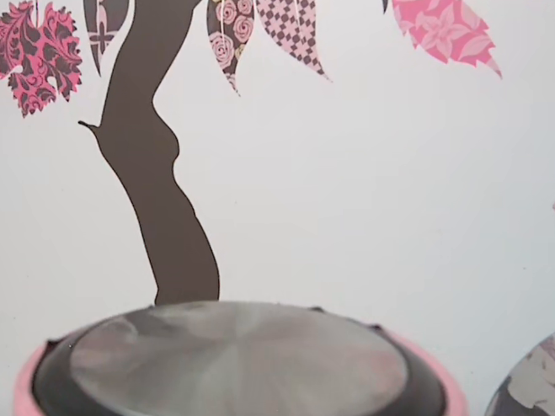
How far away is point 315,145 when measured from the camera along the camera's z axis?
387mm

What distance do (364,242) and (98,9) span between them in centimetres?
25.2

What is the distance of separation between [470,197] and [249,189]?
14.3cm

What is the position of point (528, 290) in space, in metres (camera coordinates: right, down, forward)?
(0.149, 0.047, 0.362)

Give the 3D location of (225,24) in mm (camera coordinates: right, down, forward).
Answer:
(-39, -120, 396)

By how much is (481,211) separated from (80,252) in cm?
29.2

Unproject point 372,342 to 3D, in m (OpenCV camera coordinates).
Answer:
(0.014, 0.019, 0.087)

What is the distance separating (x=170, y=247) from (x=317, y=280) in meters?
0.112

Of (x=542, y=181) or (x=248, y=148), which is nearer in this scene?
(x=542, y=181)

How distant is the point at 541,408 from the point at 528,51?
0.709 feet

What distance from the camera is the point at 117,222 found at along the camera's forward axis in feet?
1.398

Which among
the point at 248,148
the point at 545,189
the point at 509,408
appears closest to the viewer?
the point at 509,408

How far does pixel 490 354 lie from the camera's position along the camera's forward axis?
368 millimetres

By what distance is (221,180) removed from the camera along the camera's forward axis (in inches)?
15.97

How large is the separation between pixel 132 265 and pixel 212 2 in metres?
0.190

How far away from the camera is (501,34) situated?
357 mm

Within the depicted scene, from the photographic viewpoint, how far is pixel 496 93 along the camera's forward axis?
36.0 centimetres

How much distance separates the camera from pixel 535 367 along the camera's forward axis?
23.0 cm

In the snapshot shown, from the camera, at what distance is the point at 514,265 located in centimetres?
36.3

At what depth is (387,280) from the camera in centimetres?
38.1

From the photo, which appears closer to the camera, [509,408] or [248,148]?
[509,408]

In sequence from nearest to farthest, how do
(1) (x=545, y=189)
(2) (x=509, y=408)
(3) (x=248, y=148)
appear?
(2) (x=509, y=408) < (1) (x=545, y=189) < (3) (x=248, y=148)
